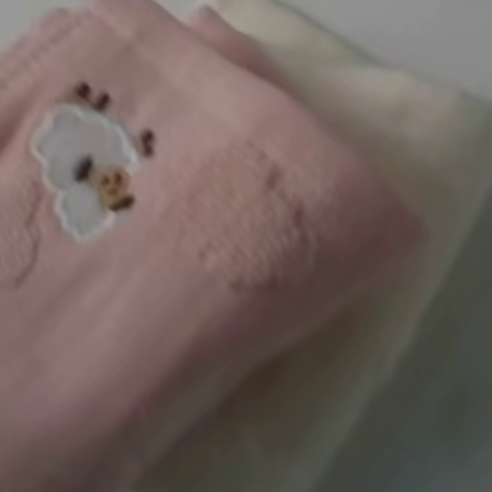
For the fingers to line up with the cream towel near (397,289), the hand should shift 39 millimetres to the right.
